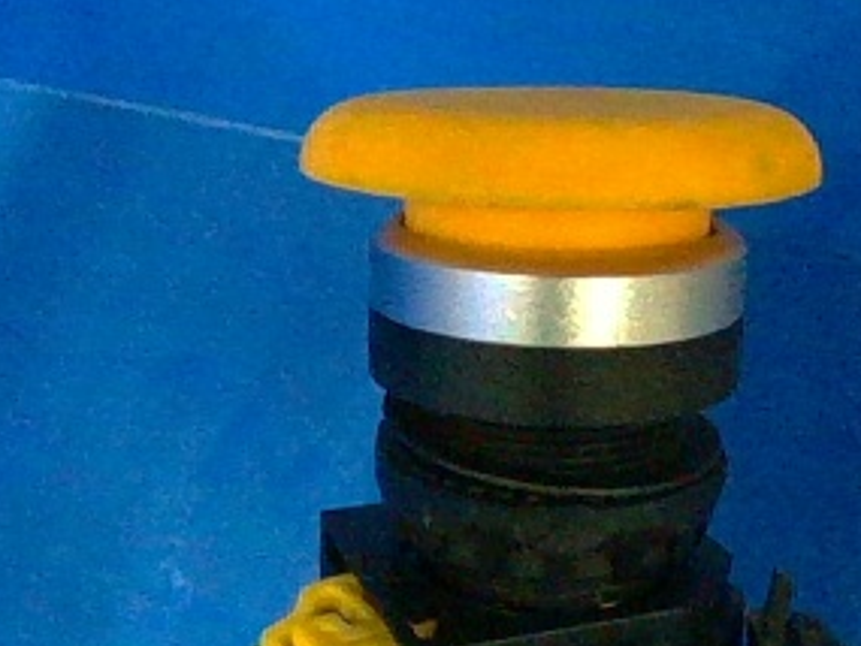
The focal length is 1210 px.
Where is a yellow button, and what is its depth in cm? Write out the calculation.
Pixel: (557, 182)
Opposite edges: (306, 169), (820, 169)
Apparent size = 820 - 306 = 514 px
Real size ≈ 3.7 cm
Depth = focal length × real size / apparent size = 1210 × 3.7 / 514 = 8.7 cm
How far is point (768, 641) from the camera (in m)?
0.092
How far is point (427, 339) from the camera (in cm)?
8.6
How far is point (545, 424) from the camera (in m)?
0.085
